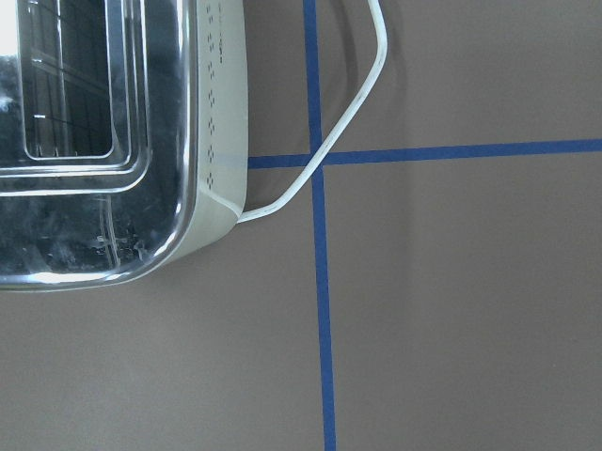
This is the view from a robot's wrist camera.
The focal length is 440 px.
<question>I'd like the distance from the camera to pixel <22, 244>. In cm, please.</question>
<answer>~18.2 cm</answer>
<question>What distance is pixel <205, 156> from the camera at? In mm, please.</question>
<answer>~202 mm</answer>
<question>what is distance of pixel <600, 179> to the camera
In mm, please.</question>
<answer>~353 mm</answer>
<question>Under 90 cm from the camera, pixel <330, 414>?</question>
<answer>yes</answer>
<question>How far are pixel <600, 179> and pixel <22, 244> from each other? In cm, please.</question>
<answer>~40.1 cm</answer>
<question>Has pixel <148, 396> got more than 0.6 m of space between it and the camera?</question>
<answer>no</answer>
